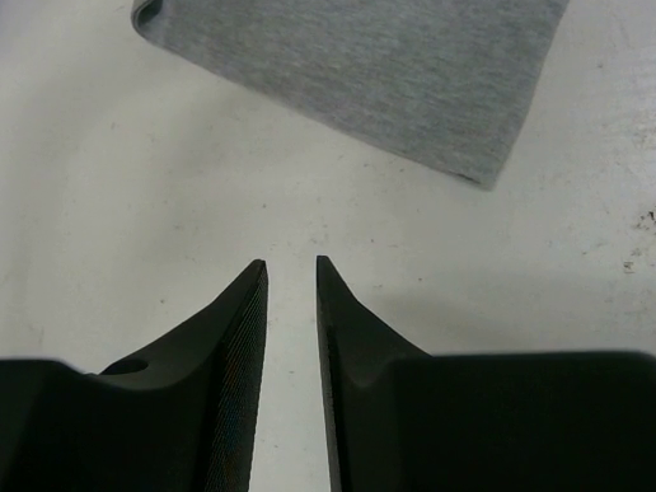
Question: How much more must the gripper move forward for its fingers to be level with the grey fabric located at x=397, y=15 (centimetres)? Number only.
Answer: 12.0

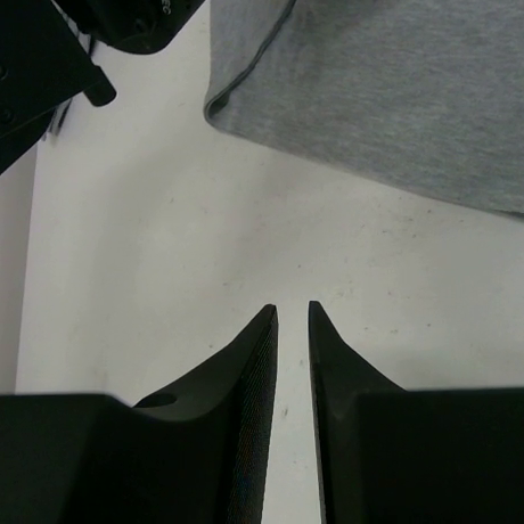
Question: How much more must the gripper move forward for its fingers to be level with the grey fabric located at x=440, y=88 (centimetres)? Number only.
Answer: 13.2

